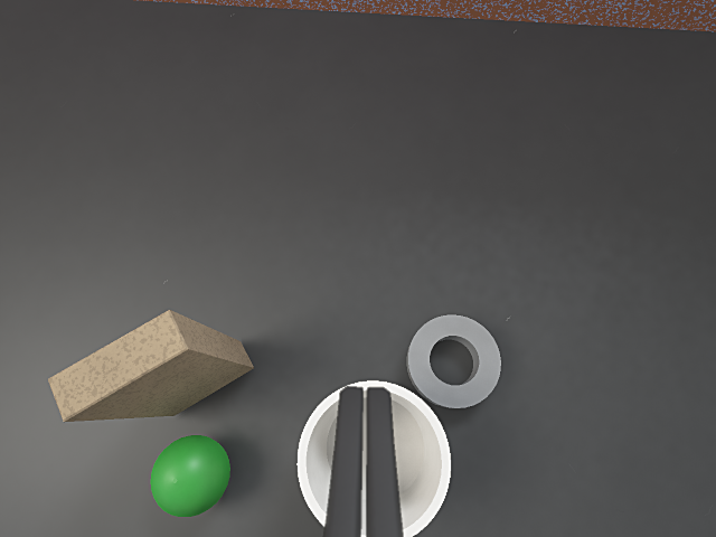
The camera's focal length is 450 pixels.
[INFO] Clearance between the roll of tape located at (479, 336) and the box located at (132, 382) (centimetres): 10.6
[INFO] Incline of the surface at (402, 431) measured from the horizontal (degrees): 0
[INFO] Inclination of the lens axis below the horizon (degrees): 73
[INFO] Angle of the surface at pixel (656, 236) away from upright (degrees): 90
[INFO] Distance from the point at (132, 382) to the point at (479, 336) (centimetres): 20.4
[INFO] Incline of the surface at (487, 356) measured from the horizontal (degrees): 0
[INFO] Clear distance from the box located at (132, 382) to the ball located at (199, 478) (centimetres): 1.9
